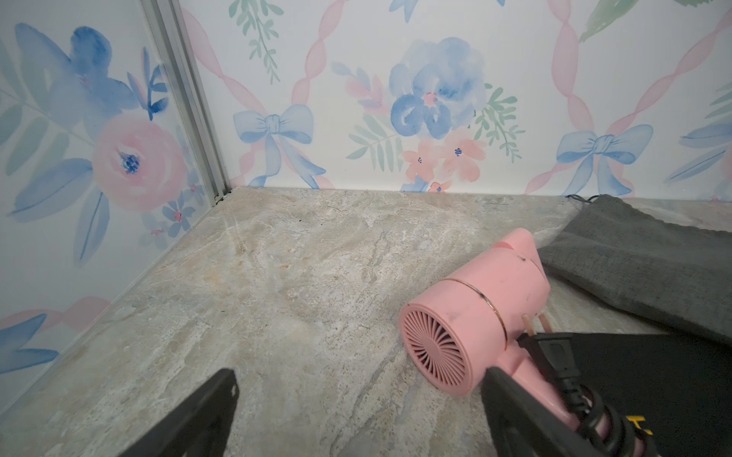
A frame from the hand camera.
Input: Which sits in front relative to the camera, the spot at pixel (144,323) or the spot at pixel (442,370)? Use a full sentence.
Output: Looking at the spot at pixel (144,323) and the spot at pixel (442,370), the camera sits closer to the spot at pixel (442,370).
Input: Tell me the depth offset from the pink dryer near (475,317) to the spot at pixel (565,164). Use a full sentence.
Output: The distance from the camera to the spot at pixel (565,164) minus the distance to the pink dryer near (475,317) comes out to 29.2 centimeters.
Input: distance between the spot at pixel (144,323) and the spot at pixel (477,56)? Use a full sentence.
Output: The distance separating the spot at pixel (144,323) and the spot at pixel (477,56) is roughly 53.3 centimeters.
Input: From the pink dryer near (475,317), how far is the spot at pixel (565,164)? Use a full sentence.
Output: A straight line from the pink dryer near (475,317) to the spot at pixel (565,164) would be 44.8 centimeters long.
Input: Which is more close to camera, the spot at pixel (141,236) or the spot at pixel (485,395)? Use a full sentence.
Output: In this photo, of the spot at pixel (141,236) and the spot at pixel (485,395), the one closer to the camera is the spot at pixel (485,395).
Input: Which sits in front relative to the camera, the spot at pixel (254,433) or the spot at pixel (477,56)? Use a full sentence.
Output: In the depth comparison of the spot at pixel (254,433) and the spot at pixel (477,56), the closer one is the spot at pixel (254,433).
